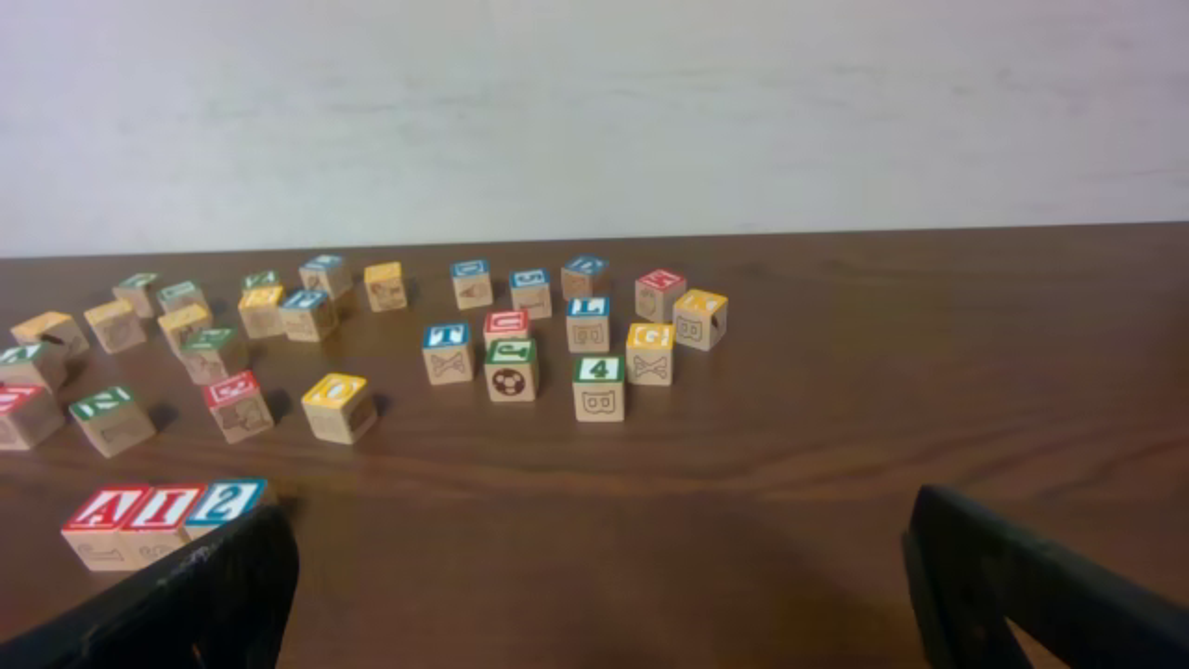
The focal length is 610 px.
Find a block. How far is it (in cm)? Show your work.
Location: (337, 402)
Edges: (328, 376), (353, 441)
Size in pixels = √((353 − 328)² + (441 − 376)²) = 70 px
Physical size ≈ 4.3 cm
Distance from the camera = focal length × physical size / size in pixels = 610 × 4.3 / 70 = 37.5 cm
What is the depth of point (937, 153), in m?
0.558
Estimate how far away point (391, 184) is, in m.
0.609
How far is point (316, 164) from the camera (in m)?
0.603
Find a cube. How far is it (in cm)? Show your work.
Location: (699, 309)
Edges: (701, 290), (701, 348)
Size in pixels = 348 − 290 = 58 px
Physical size ≈ 4.1 cm
Distance from the camera = focal length × physical size / size in pixels = 610 × 4.1 / 58 = 43.1 cm
